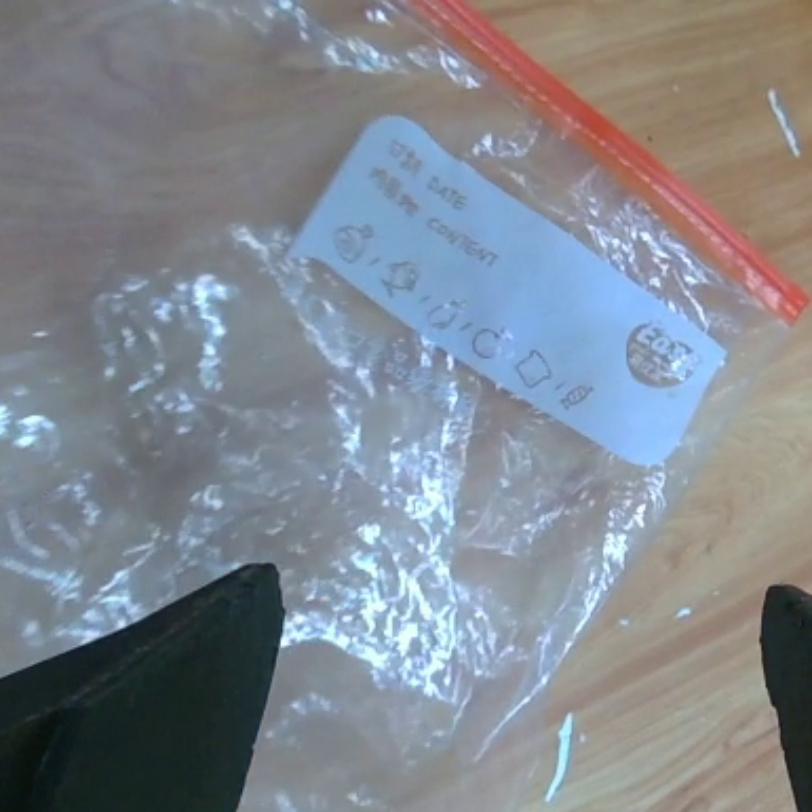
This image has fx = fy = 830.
Looking at this frame, how far are the fingertips from the white label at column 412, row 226? Report lengths in cm. Answer in JSON.
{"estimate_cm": 14.9}
Determine how far the end effector tips are from the bag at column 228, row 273. Report lengths in cm. Answer in JSON.
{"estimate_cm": 14.6}
Does the orange-red zipper lie on the left-hand or right-hand side of the gripper? Answer in JSON.
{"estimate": "right"}
Determine the axial distance between the fingertips and the orange-red zipper. Report lengths in cm. Answer in JSON.
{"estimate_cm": 17.3}
